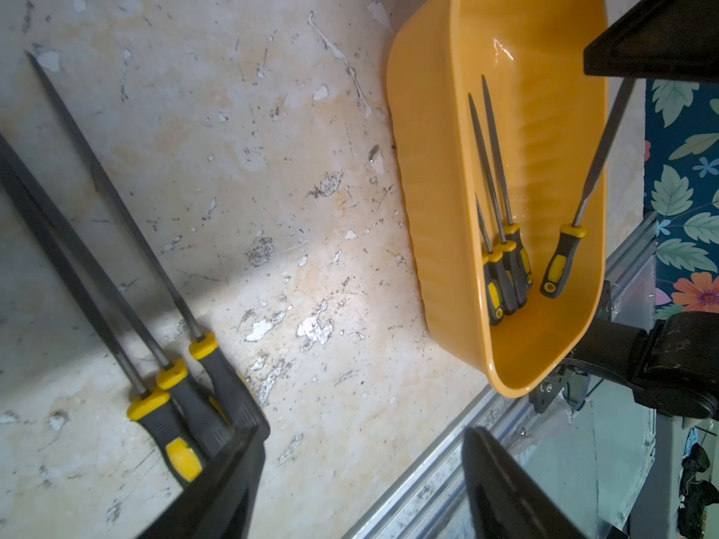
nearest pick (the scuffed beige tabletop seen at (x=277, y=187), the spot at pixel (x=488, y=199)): the scuffed beige tabletop seen at (x=277, y=187)
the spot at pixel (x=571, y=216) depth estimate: 250 millimetres
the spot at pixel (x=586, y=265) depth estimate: 251 millimetres
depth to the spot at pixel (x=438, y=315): 212 millimetres
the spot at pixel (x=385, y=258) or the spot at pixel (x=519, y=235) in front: the spot at pixel (x=385, y=258)
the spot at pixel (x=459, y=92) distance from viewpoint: 137 millimetres
